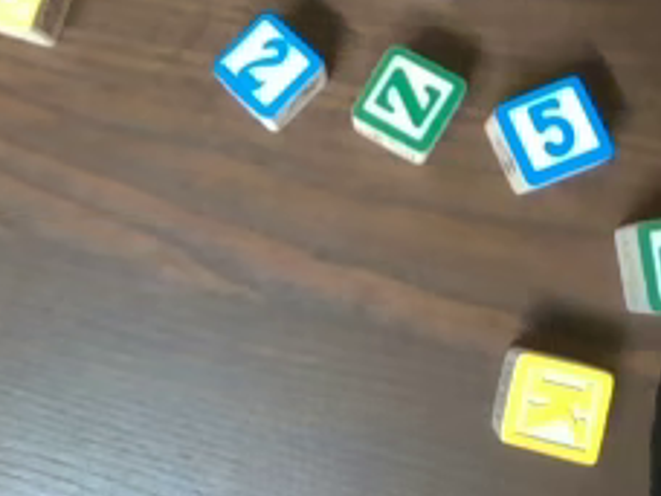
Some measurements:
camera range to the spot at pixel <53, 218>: 370 mm
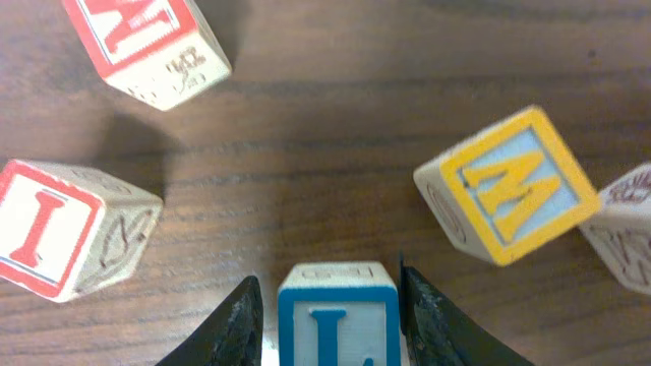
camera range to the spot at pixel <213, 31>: 119 mm
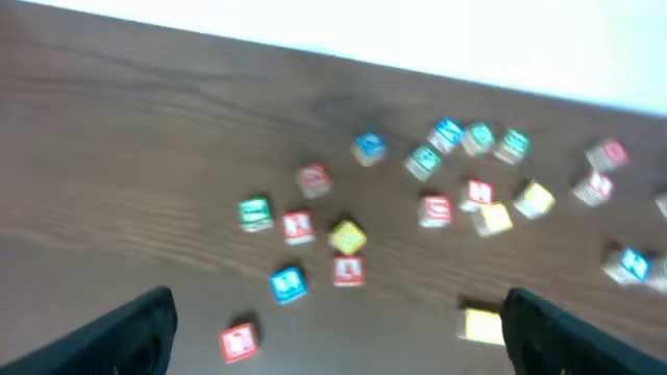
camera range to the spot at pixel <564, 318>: 73 mm
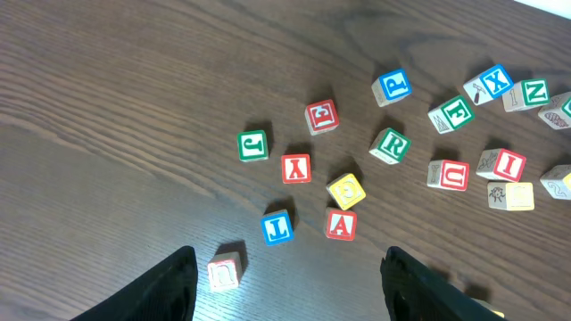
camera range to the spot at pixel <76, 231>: 337 mm
